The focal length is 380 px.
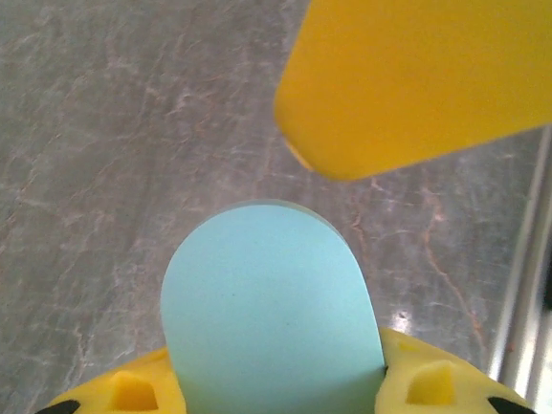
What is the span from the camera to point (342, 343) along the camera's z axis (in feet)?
0.224

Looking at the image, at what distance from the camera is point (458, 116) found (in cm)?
3.8

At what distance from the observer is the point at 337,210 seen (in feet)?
1.068

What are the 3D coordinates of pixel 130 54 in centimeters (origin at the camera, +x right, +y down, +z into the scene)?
(-13.6, -14.3, 35.4)

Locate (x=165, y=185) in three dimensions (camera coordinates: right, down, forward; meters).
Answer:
(-0.091, -0.018, 0.309)

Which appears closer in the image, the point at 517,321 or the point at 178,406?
the point at 178,406

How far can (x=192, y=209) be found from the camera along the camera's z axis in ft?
0.999

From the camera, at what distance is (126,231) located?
289mm

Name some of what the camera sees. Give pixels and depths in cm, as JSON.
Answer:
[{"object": "case", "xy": [268, 319], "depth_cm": 6.7}]

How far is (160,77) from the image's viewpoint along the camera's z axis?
1.144 feet

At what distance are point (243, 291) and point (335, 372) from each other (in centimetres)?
2.3

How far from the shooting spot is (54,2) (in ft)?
1.189

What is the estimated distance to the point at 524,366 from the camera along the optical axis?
0.297 metres

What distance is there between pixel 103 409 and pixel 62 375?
0.231 metres

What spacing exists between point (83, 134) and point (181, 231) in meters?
0.119

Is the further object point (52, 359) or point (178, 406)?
point (52, 359)

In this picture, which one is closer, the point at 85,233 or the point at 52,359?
the point at 52,359

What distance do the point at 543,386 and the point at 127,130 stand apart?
40.0cm
